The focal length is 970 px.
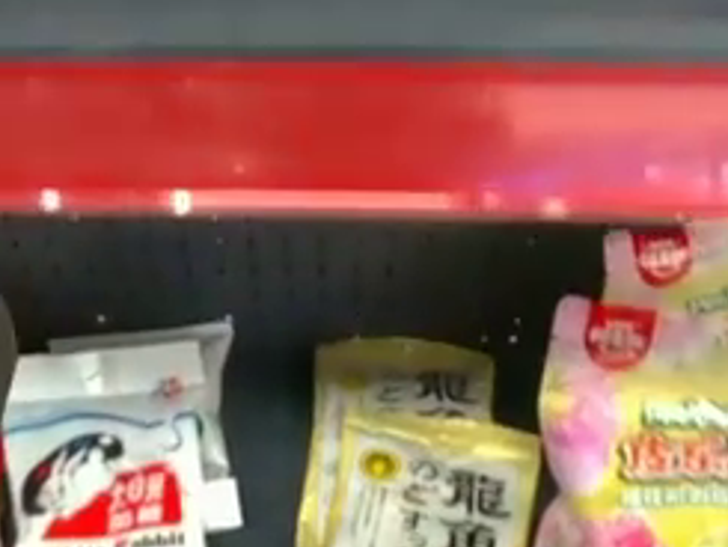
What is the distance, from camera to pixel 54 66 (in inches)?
10.43

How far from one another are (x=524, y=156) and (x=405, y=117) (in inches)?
1.34

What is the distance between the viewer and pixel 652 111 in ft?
0.89

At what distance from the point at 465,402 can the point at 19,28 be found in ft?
1.63

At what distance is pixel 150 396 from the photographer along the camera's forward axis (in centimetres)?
66.3

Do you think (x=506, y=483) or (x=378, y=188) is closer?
(x=378, y=188)

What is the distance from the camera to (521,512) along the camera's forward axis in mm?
641

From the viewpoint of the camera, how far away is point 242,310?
0.75m

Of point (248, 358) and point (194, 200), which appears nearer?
point (194, 200)

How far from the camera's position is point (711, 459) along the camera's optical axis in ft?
1.76

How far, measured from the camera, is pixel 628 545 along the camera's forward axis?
566 millimetres

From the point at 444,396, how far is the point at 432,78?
472 mm

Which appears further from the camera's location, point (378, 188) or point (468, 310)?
point (468, 310)

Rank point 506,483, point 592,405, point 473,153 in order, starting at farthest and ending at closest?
point 506,483 → point 592,405 → point 473,153

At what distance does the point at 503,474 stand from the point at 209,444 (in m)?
0.20

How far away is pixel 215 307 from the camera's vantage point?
75.2 centimetres

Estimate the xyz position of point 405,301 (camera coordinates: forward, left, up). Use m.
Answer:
(0.754, -0.032, -0.024)

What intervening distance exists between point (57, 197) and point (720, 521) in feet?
1.41

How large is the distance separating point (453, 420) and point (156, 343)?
21.7cm

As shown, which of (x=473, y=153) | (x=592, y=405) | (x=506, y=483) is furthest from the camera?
(x=506, y=483)

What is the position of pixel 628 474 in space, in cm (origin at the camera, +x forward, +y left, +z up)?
(54.8, -14.8, -11.4)

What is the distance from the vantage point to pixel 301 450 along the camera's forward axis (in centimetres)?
69.9

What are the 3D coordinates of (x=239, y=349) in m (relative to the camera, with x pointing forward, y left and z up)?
(0.770, 0.099, -0.062)
